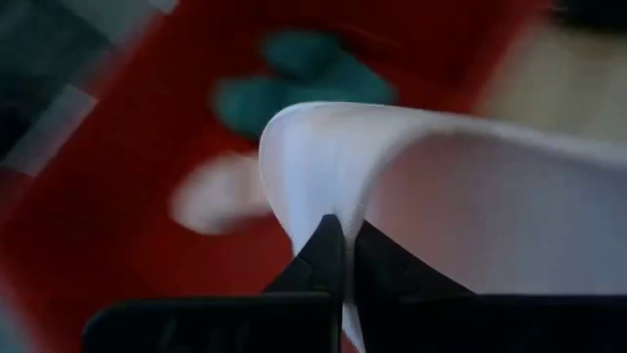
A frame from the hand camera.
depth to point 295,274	6.7cm
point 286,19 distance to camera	57.3cm
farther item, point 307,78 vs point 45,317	point 307,78
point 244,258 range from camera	48.5cm
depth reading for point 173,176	57.2cm
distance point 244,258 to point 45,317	23.5cm
